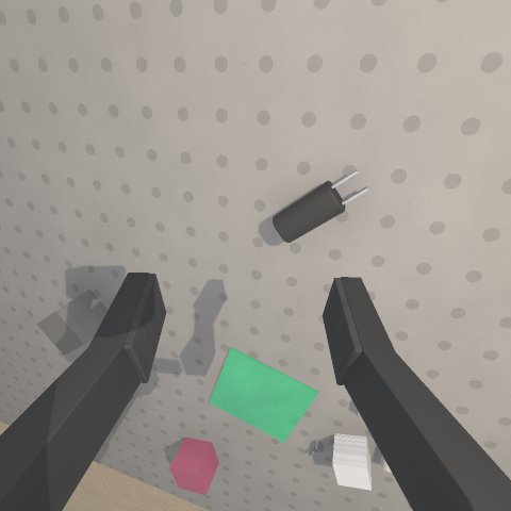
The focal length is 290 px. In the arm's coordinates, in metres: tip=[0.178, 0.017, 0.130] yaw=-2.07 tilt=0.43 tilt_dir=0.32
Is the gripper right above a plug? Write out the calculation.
Plug: pixel (312, 210)
Spot straight below the gripper: (296, 214)
Offset right in the image ≈ 0.010 m
Offset up in the image ≈ 0.004 m
Image right, in the arm's axes = (cos(yaw), sin(yaw)) = (cos(-2.07), sin(-2.07)) = (-0.479, -0.878)
Image up, in the arm's axes = (-sin(yaw), cos(yaw)) = (0.878, -0.479)
Move = offset right × image right + offset up × image up = 0.010 × (-0.479, -0.878) + 0.004 × (0.878, -0.479) = (-0.001, -0.011) m
Goal = tip + move = (0.178, 0.017) + (-0.001, -0.011) = (0.177, 0.006) m
Distance to move = √((-0.001)² + (-0.011)²) = 0.011 m
Lined up (within 0.02 m)? 0.011 < 0.02, so yes
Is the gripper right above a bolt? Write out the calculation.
Bolt: pixel (316, 447)
Spot straight below the gripper: (296, 214)
Offset right in the image ≈ 0.042 m
Offset up in the image ≈ -0.253 m
Image right, in the arm's axes = (cos(yaw), sin(yaw)) = (cos(-2.07), sin(-2.07)) = (-0.479, -0.878)
Image up, in the arm's axes = (-sin(yaw), cos(yaw)) = (0.878, -0.479)
Move = offset right × image right + offset up × image up = 0.042 × (-0.479, -0.878) + (-0.253) × (0.878, -0.479) = (-0.242, 0.084) m
Goal = tip + move = (0.178, 0.017) + (-0.242, 0.084) = (-0.064, 0.101) m
Distance to move = √((-0.242)² + 0.084²) = 0.256 m
Lined up (within 0.02 m)? 0.256 ≥ 0.02, so no
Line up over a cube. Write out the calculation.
Cube: pixel (75, 322)
Spot straight below the gripper: (296, 214)
Offset right in the image ≈ -0.213 m
Offset up in the image ≈ -0.136 m
Image right, in the arm's axes = (cos(yaw), sin(yaw)) = (cos(-2.07), sin(-2.07)) = (-0.479, -0.878)
Image up, in the arm's axes = (-sin(yaw), cos(yaw)) = (0.878, -0.479)
Move = offset right × image right + offset up × image up = -0.213 × (-0.479, -0.878) + (-0.136) × (0.878, -0.479) = (-0.017, 0.252) m
Goal = tip + move = (0.178, 0.017) + (-0.017, 0.252) = (0.161, 0.269) m
Distance to move = √((-0.017)² + 0.252²) = 0.253 m
Already lined up (within 0.02 m)? 0.253 ≥ 0.02, so no
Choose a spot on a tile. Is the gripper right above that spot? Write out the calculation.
Tile: pixel (261, 395)
Spot straight below the gripper: (296, 214)
Offset right in the image ≈ -0.022 m
Offset up in the image ≈ -0.207 m
Image right, in the arm's axes = (cos(yaw), sin(yaw)) = (cos(-2.07), sin(-2.07)) = (-0.479, -0.878)
Image up, in the arm's axes = (-sin(yaw), cos(yaw)) = (0.878, -0.479)
Move = offset right × image right + offset up × image up = -0.022 × (-0.479, -0.878) + (-0.207) × (0.878, -0.479) = (-0.171, 0.118) m
Goal = tip + move = (0.178, 0.017) + (-0.171, 0.118) = (0.007, 0.135) m
Distance to move = √((-0.171)² + 0.118²) = 0.208 m
Lined up (within 0.02 m)? 0.208 ≥ 0.02, so no
